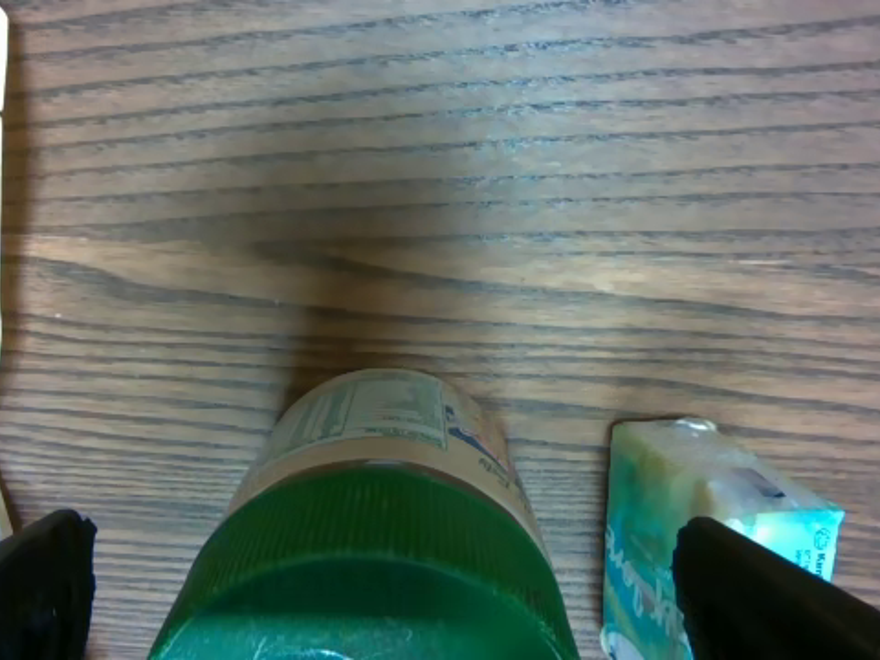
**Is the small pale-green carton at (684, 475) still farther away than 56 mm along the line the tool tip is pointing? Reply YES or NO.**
NO

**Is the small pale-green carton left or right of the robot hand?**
right

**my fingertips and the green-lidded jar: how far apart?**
about 18 mm

